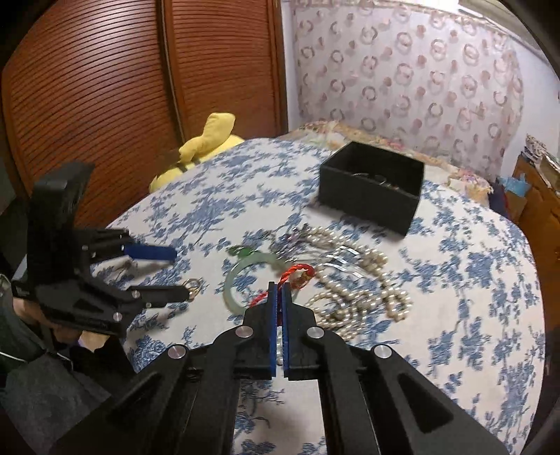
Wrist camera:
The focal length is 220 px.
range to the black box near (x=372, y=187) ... 0.225 m
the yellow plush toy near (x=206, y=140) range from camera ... 0.625 m
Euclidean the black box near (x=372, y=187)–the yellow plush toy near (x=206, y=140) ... 0.585 m
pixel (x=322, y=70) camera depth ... 1.648 m
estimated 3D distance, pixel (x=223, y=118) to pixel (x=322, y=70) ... 1.732 m
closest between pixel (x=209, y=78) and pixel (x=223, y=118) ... Pixel (x=223, y=118)
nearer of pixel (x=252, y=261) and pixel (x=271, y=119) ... Pixel (x=252, y=261)
